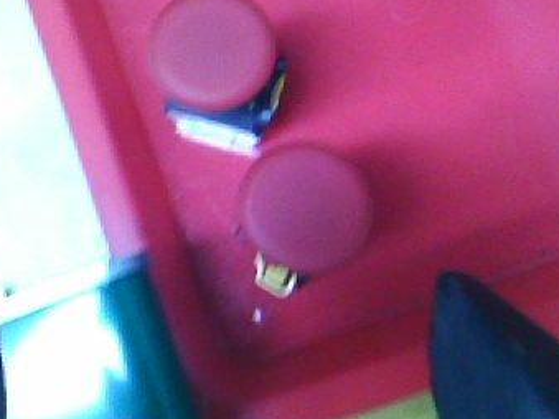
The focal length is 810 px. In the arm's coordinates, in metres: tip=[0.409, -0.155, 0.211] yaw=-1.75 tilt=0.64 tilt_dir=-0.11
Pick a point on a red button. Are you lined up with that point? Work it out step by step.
Red button: at (215, 55)
Where the gripper would land if lowered straight down: (254, 354)
Gap right in the picture ≈ -0.007 m
Gap up in the picture ≈ 0.084 m
Picture right, in the arm's axes = (cos(yaw), sin(yaw)) = (cos(-1.75), sin(-1.75)) = (-0.178, -0.984)
Picture up, in the arm's axes = (-sin(yaw), cos(yaw)) = (0.984, -0.178)
Move = gap right × picture right + gap up × picture up = -0.007 × (-0.178, -0.984) + 0.084 × (0.984, -0.178) = (0.084, -0.008) m
Target = tip + move = (0.409, -0.155) + (0.084, -0.008) = (0.493, -0.163) m
Distance to move = √(0.084² + (-0.008)²) = 0.084 m
Lined up (within 0.02 m)? 0.084 ≥ 0.02, so no
